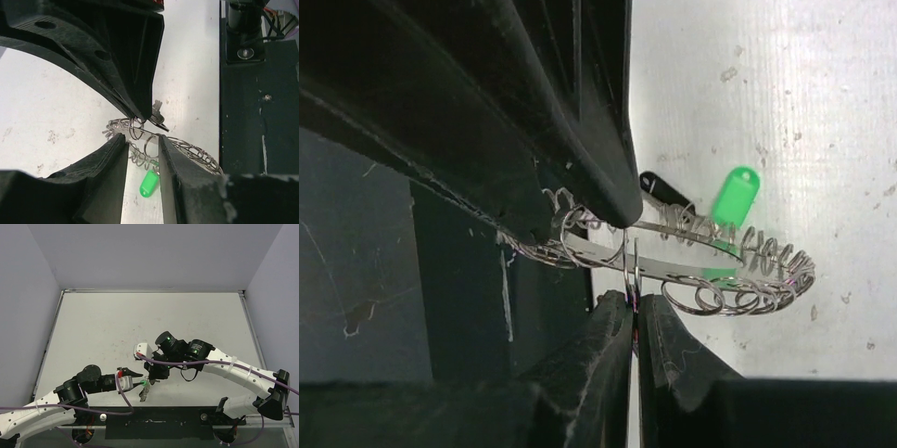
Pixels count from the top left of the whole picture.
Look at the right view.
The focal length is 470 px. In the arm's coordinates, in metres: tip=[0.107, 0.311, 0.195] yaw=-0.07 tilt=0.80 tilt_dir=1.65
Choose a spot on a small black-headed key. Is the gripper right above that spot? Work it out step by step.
Small black-headed key: at (656, 185)
Where the gripper would land: (679, 245)
Gap right in the image: about -0.016 m
Gap up in the image: about 0.043 m
Image right, in the arm's axes = (cos(yaw), sin(yaw)) = (cos(-0.07), sin(-0.07)) = (0.998, -0.070)
Image up, in the arm's axes = (-sin(yaw), cos(yaw)) = (0.070, 0.998)
Move = gap right * image right + gap up * image up = -0.016 * (0.998, -0.070) + 0.043 * (0.070, 0.998) = (-0.013, 0.044) m
Goal = tip + move = (0.107, 0.311) + (-0.013, 0.044) = (0.094, 0.355) m
Length of the move = sqrt((-0.013)^2 + 0.044^2) = 0.046 m
Lined up (within 0.02 m)? 0.046 >= 0.02, so no
